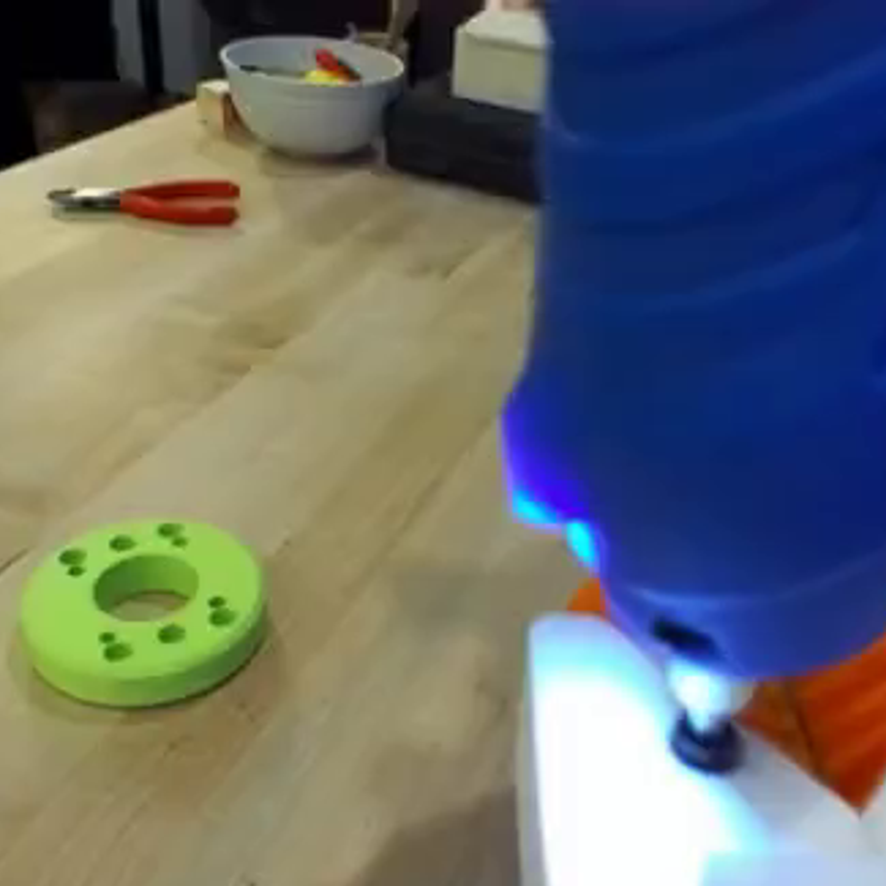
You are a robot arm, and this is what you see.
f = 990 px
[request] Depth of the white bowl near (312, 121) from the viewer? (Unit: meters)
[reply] 0.800 meters
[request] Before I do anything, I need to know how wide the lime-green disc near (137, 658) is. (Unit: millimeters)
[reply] 85 millimeters
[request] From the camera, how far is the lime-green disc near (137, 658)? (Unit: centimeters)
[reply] 34.6 centimeters
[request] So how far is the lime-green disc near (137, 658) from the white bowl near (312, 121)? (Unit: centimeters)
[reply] 57.9 centimeters
